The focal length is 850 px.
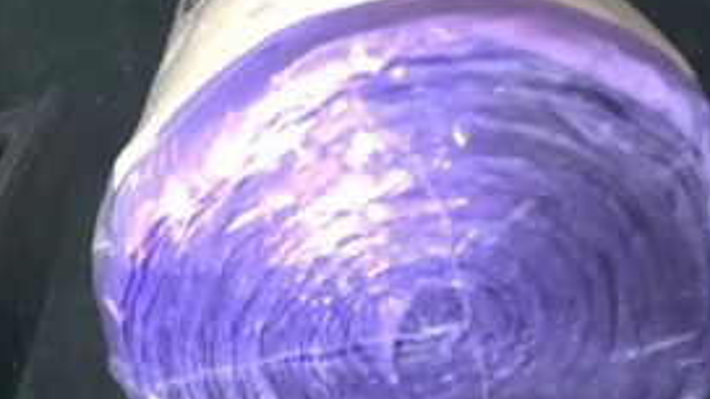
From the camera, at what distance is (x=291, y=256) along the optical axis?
0.073 metres

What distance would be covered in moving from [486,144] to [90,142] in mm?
147

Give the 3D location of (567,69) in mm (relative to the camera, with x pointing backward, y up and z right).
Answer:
(-69, 11, 17)

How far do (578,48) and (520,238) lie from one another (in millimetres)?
16

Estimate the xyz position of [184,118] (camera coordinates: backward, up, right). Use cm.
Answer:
(-7.2, 0.7, -1.5)

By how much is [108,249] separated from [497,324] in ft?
0.118

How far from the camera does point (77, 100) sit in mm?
190

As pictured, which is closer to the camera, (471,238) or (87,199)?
(471,238)

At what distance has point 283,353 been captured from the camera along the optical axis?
3.07 inches

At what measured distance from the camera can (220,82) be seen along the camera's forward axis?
0.071 m

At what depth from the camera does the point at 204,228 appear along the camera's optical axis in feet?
0.238

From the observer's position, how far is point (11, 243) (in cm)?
9.5

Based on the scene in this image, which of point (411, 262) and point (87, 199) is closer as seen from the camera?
point (411, 262)

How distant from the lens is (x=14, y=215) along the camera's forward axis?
96 mm

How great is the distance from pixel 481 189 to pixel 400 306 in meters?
0.013

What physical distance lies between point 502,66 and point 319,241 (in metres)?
0.021

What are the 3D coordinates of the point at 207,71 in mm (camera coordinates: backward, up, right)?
(-76, 12, -13)

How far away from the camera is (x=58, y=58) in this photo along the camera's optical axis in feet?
0.604

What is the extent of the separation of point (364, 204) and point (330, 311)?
11 mm

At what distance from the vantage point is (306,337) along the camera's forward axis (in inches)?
3.03
